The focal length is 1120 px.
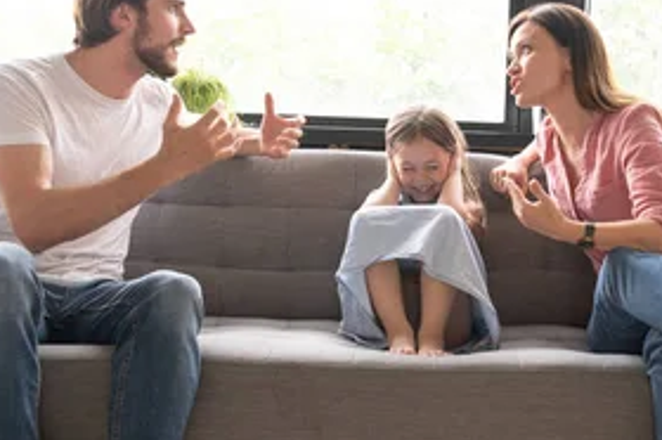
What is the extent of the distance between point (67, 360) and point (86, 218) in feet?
0.87

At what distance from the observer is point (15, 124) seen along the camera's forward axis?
7.14 feet

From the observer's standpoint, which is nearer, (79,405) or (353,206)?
(79,405)

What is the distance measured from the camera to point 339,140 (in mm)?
3707

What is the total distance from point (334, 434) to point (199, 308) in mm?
343

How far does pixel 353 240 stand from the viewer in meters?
2.44

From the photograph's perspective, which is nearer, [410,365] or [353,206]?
[410,365]

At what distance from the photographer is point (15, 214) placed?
7.00 ft

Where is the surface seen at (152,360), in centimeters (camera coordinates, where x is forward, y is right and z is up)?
(198, -31, -25)

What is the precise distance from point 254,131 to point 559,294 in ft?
2.78

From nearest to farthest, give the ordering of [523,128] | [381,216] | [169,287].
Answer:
[169,287]
[381,216]
[523,128]

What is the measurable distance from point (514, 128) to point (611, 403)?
1.89m

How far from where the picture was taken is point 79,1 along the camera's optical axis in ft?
7.75

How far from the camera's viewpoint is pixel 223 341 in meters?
2.19

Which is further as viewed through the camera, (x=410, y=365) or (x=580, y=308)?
(x=580, y=308)

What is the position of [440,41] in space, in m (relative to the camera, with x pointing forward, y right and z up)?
(3.87, 0.38, 0.61)

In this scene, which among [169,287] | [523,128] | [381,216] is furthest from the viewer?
[523,128]

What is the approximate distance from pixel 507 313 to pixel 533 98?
1.77 ft

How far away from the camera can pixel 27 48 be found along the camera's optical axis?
3.89 m

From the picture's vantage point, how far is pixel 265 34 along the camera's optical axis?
12.7 ft

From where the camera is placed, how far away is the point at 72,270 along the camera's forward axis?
230 cm

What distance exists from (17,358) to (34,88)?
58 centimetres

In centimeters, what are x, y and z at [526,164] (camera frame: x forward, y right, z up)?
(263, 46, 13)
